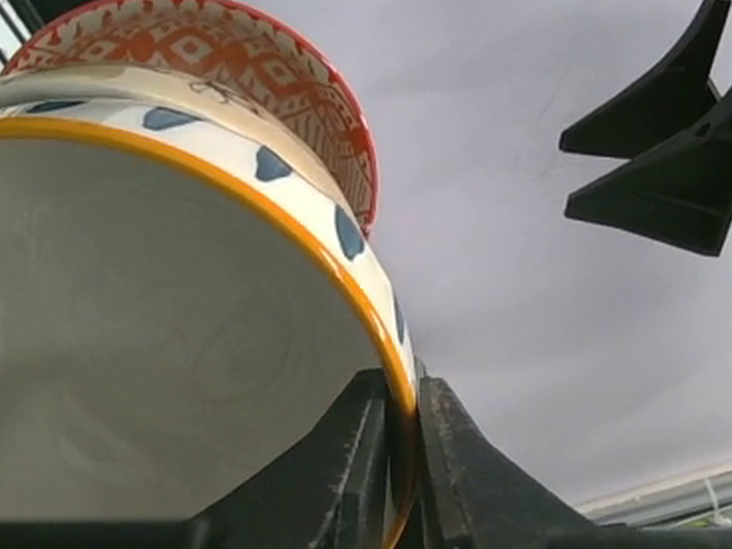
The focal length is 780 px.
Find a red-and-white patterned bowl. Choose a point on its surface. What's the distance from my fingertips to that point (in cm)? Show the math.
Where the fingertips would meet: pixel (400, 390), depth ≈ 14.9 cm
Red-and-white patterned bowl: pixel (213, 38), depth ≈ 21.7 cm
Ahead = object depth - fingertip depth = 21.7 - 14.9 = 6.8 cm
Right of the fingertips ≈ -5.3 cm
Down from the fingertips ≈ -8.9 cm
Distance = √(ahead² + right² + down²) = √(6.8² + (-5.3)² + (-8.9)²) = 12.4 cm
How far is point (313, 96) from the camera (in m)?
0.227
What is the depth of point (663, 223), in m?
0.402
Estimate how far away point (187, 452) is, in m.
0.169
